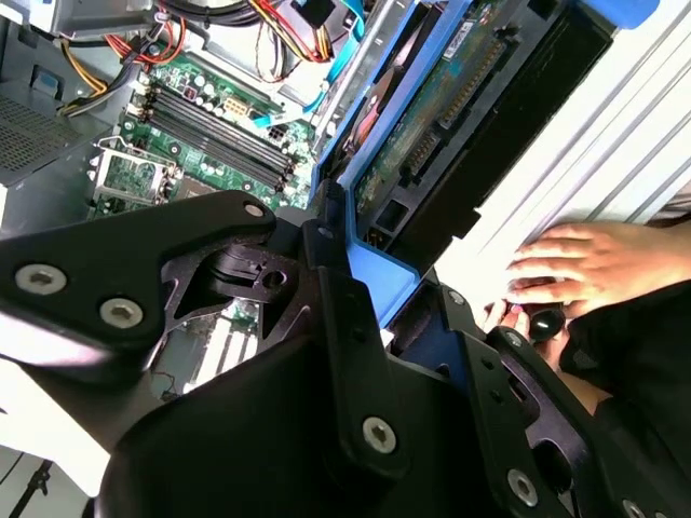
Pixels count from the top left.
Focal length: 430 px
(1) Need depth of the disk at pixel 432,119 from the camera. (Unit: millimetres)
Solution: 124 mm
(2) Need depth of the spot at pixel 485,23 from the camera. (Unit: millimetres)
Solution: 116 mm
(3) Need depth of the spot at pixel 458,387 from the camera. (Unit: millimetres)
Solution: 91 mm
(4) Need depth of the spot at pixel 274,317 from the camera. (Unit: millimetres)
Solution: 112 mm
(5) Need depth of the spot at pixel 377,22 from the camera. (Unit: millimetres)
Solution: 233 mm
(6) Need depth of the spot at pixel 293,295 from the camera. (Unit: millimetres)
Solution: 113 mm
